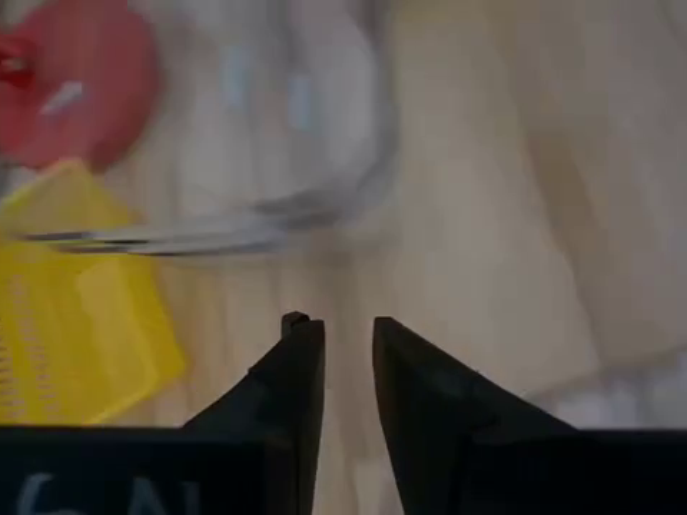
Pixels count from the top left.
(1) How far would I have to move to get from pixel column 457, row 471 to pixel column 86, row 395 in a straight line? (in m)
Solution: 0.292 m.
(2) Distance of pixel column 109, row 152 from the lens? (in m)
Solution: 0.326 m.
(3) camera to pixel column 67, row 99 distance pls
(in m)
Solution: 0.314 m.
